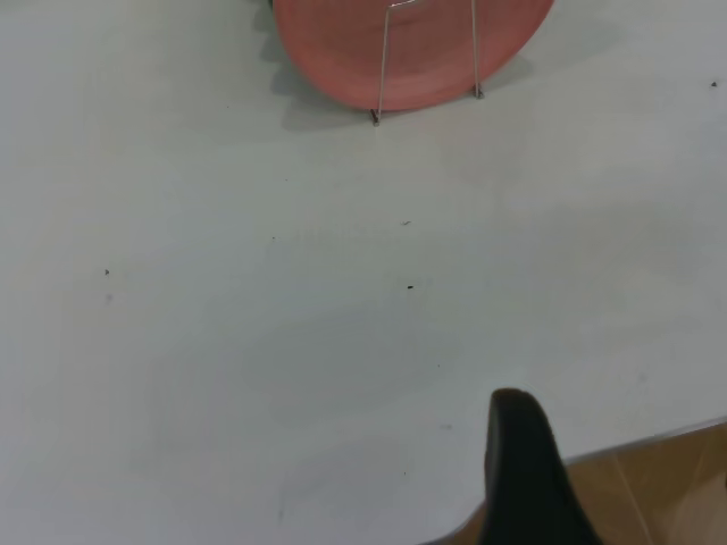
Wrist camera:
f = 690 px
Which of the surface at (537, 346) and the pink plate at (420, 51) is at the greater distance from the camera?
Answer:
The pink plate at (420, 51)
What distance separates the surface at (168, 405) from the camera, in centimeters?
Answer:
44.6 cm
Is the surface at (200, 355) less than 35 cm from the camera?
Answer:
No
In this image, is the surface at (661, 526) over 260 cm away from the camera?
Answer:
No
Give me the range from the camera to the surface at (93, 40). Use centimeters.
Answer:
59.4 cm
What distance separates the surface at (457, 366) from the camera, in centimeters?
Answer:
44.6 cm
